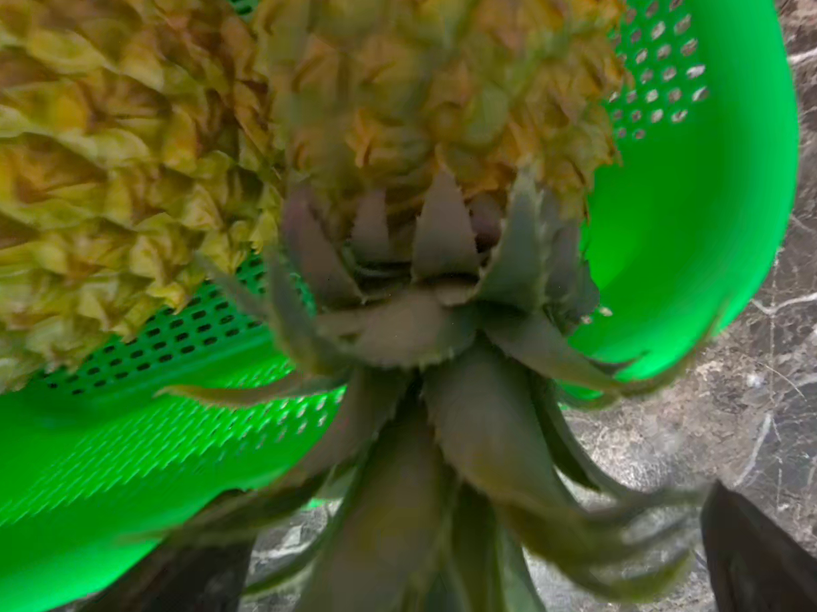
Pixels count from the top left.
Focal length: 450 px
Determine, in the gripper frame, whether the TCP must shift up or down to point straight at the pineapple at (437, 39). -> up
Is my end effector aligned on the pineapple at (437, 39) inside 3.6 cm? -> nope
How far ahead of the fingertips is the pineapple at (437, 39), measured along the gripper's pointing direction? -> about 1.7 in
